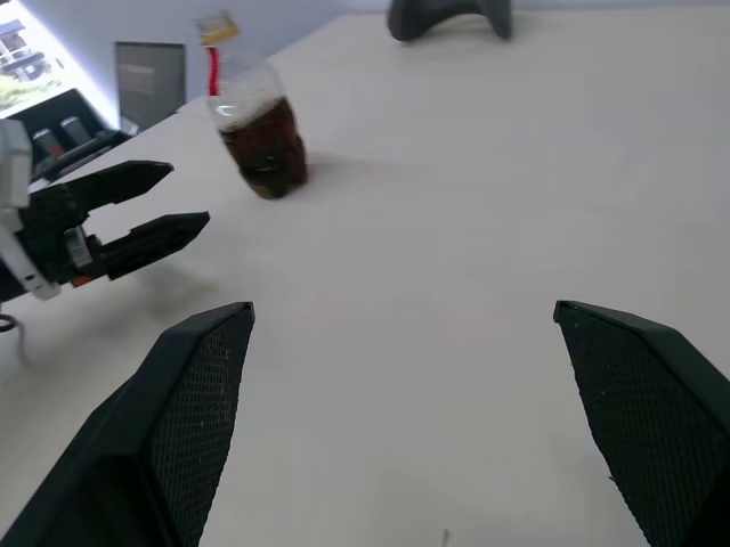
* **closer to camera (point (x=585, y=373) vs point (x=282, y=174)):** point (x=585, y=373)
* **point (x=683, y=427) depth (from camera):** 6.3cm
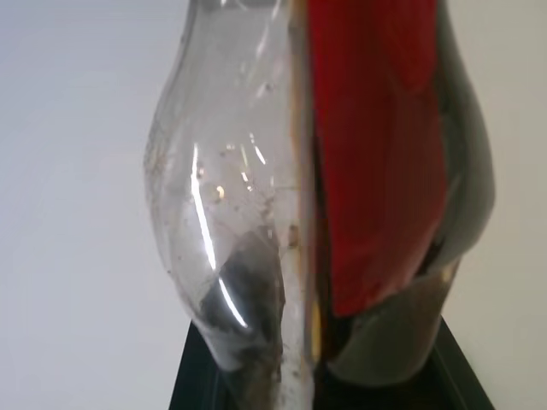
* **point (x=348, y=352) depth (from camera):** 6.4cm
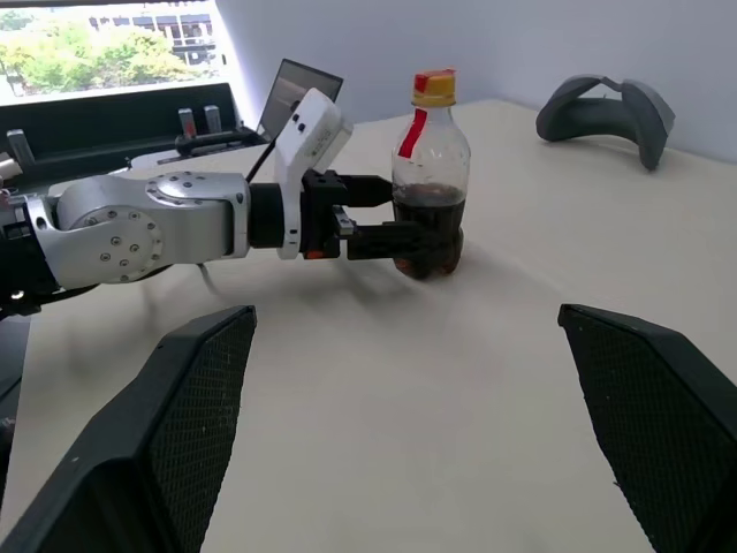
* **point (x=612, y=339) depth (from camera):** 8.4cm
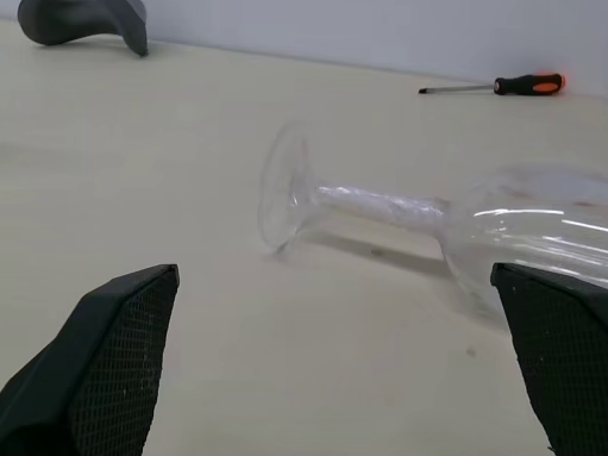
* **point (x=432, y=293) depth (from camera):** 23.5cm
